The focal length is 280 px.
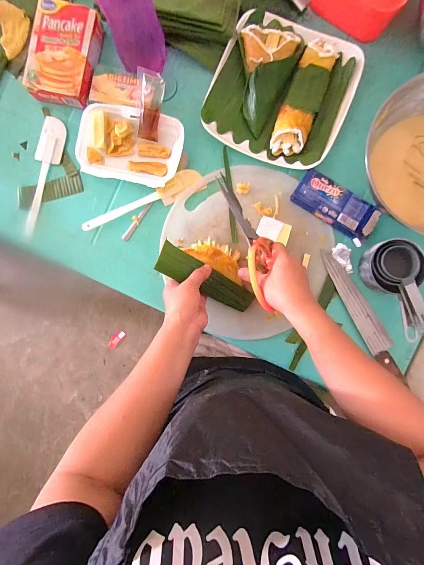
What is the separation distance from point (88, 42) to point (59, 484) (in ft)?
2.151

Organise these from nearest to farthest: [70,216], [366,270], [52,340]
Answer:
1. [366,270]
2. [70,216]
3. [52,340]

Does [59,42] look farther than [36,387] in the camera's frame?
No

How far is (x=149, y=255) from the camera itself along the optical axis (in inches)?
20.65

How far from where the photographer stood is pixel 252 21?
0.503 m

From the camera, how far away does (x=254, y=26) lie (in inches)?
19.38

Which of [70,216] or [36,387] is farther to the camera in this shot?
[36,387]

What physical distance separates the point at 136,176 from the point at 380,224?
43.8cm

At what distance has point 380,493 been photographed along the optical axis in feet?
0.602

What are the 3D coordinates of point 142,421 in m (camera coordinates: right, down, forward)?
(-0.080, 0.158, 0.324)

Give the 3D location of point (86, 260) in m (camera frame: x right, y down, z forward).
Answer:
(-0.234, -0.041, 0.529)

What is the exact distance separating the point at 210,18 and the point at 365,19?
0.269m

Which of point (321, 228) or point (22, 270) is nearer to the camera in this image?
point (321, 228)

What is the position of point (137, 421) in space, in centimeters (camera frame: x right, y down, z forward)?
(-8.4, 15.7, 32.0)

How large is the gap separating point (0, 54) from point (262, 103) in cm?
50.2

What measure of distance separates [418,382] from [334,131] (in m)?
0.459

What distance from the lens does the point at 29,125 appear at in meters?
0.544

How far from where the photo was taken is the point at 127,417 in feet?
1.042

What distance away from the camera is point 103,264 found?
0.527 m

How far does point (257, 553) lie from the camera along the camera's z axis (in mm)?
171

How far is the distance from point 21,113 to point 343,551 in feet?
2.490

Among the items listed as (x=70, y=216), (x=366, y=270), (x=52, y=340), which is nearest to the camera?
(x=366, y=270)

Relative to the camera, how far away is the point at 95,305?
124.6 centimetres
